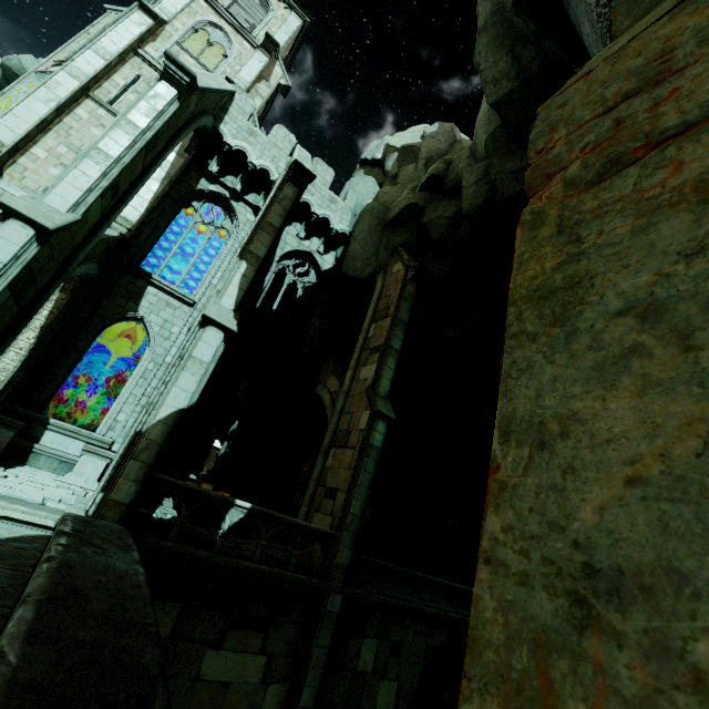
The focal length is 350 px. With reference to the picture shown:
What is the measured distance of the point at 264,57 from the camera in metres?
19.8

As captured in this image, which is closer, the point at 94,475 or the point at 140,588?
the point at 140,588

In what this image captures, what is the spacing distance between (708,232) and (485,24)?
13.2 metres

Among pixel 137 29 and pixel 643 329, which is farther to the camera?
pixel 137 29

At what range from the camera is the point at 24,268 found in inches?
295

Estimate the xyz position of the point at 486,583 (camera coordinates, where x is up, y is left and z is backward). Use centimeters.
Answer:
(-46, -27, -71)

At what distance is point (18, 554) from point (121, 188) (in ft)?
32.5

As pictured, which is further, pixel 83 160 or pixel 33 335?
pixel 33 335

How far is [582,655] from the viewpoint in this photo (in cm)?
55

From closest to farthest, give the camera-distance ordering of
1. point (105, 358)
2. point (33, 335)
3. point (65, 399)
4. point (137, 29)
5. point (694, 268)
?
point (694, 268) < point (33, 335) < point (137, 29) < point (65, 399) < point (105, 358)

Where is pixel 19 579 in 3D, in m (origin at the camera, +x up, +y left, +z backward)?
(-1.90, 2.82, -2.99)

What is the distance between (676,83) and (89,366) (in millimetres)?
23638

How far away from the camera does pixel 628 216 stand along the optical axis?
870 millimetres

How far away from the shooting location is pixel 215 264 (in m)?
15.9

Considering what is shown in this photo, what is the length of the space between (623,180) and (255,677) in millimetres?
11126

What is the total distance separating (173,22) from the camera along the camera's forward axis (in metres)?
17.0

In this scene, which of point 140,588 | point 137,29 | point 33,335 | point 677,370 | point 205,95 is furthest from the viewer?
point 137,29

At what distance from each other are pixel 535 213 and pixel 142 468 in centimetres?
871

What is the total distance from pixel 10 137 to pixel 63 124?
210 centimetres

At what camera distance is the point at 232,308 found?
9867 mm

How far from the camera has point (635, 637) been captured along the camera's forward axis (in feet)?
1.70

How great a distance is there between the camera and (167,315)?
1423cm

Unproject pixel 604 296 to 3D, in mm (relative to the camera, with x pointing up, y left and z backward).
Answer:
(134, -576, -817)
